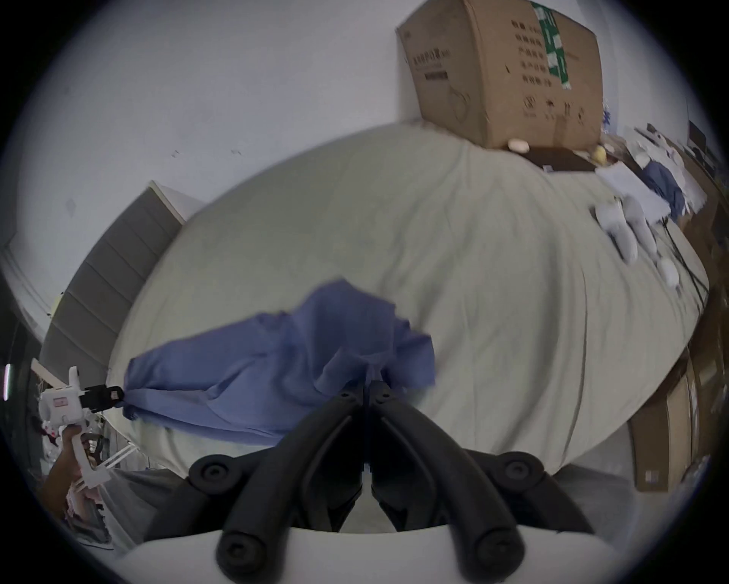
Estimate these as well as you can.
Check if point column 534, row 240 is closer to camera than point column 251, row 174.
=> yes
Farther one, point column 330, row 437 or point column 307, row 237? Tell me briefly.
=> The more distant is point column 307, row 237.
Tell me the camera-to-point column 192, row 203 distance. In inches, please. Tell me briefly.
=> 38.6in.
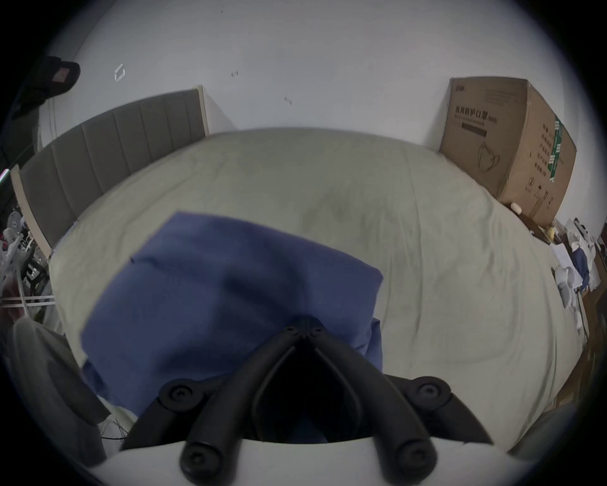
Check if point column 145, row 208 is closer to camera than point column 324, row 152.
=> yes
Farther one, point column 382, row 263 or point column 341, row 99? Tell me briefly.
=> The more distant is point column 341, row 99.
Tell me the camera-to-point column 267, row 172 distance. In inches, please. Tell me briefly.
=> 14.0in.
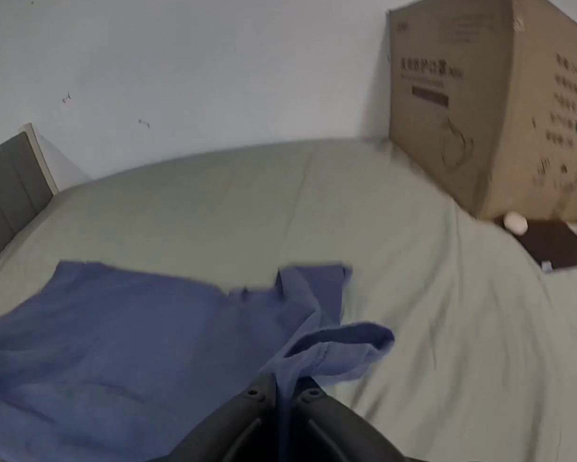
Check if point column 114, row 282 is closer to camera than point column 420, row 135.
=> yes
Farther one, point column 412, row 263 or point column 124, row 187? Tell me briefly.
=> The more distant is point column 124, row 187.
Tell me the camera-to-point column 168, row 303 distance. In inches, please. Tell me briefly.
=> 13.2in.
